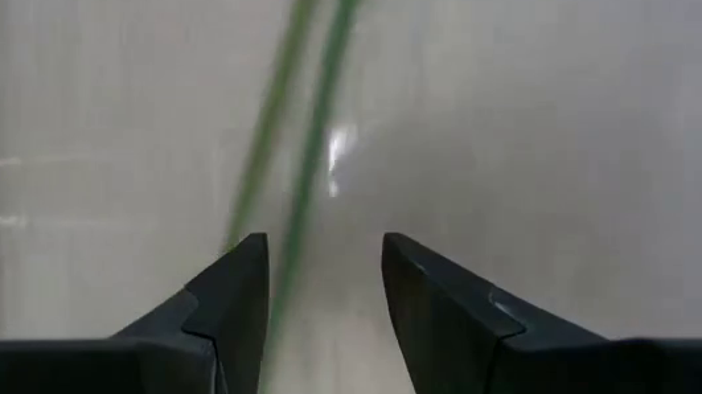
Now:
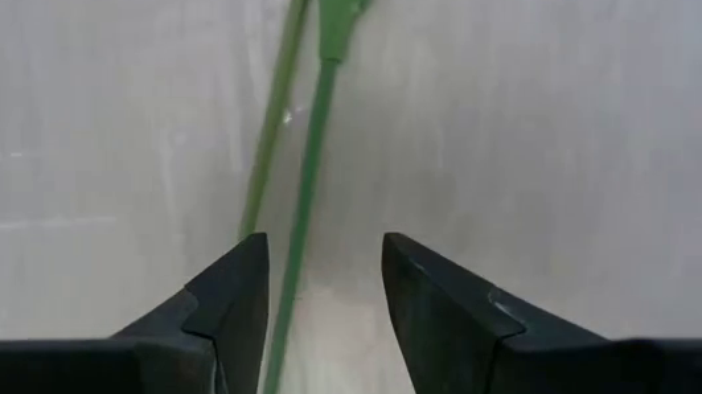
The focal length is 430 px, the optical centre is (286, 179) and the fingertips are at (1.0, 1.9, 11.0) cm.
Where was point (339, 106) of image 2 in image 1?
[354, 57]
